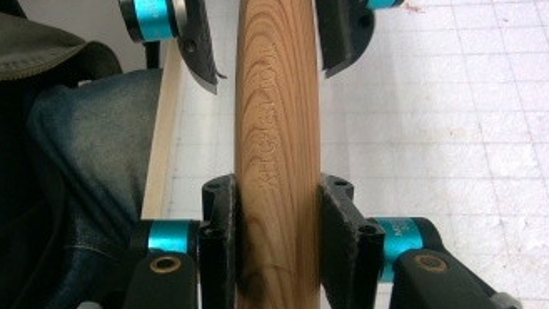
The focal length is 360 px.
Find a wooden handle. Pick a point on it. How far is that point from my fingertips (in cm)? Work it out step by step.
Where the fingertips would meet: at (266, 218), depth ≈ 11.2 cm
Wooden handle: at (277, 141), depth ≈ 8.3 cm
Forward = object depth − fingertip depth = 8.3 − 11.2 = -2.9 cm
Right of the fingertips ≈ 0.0 cm
Down from the fingertips ≈ -2.0 cm
Straight-line distance = √(forward² + right² + down²) = √((-2.9)² + 0.0² + (-2.0)²) = 3.5 cm
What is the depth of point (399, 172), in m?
0.19
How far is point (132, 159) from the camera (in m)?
0.30
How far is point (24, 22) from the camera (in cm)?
32.7
